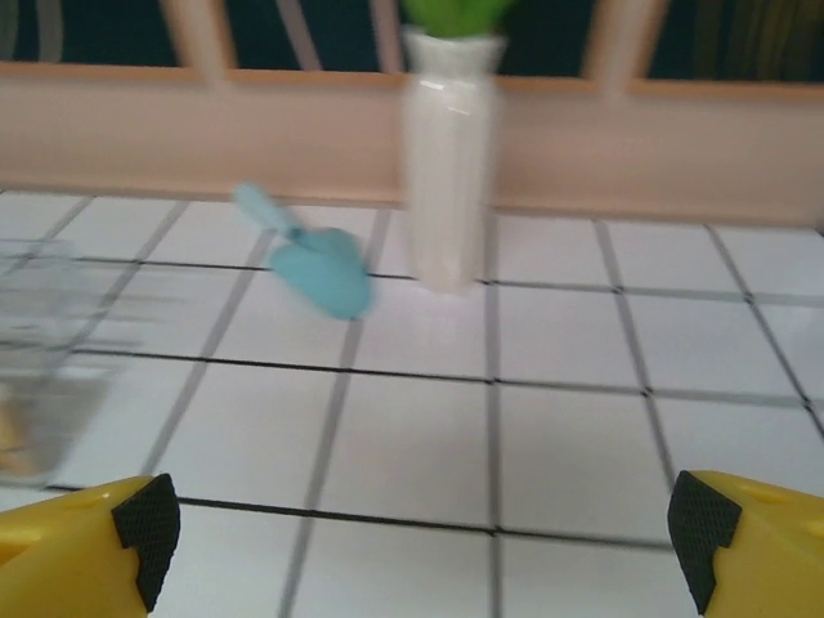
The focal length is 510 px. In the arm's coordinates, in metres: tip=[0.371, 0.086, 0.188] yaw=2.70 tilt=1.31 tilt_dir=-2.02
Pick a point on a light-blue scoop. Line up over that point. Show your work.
Light-blue scoop: pixel (309, 258)
Spot straight below the gripper: below the picture
Offset right in the picture ≈ -0.082 m
Offset up in the picture ≈ 0.276 m
Picture right, in the arm's axes = (cos(yaw), sin(yaw)) = (cos(2.70), sin(2.70)) = (-0.904, 0.427)
Picture up, in the arm's axes = (-sin(yaw), cos(yaw)) = (-0.427, -0.904)
Move = offset right * picture right + offset up * picture up = -0.082 * (-0.904, 0.427) + 0.276 * (-0.427, -0.904) = (-0.044, -0.285) m
New position = tip + move = (0.371, 0.086) + (-0.044, -0.285) = (0.327, -0.199) m
Length of the move = sqrt((-0.044)^2 + (-0.285)^2) = 0.288 m
Lined up already (within 0.02 m)? 0.288 >= 0.02, so no
